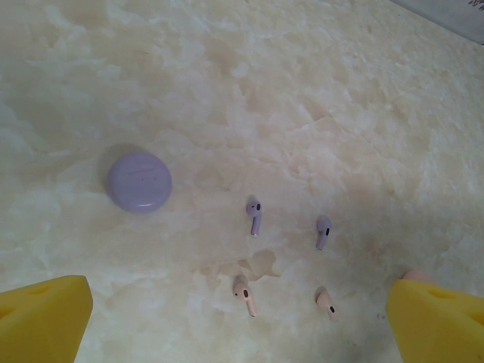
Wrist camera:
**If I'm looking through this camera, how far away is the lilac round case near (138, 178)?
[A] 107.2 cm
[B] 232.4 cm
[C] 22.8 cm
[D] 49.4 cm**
C

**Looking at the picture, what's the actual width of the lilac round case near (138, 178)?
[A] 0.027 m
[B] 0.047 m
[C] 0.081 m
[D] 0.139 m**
B

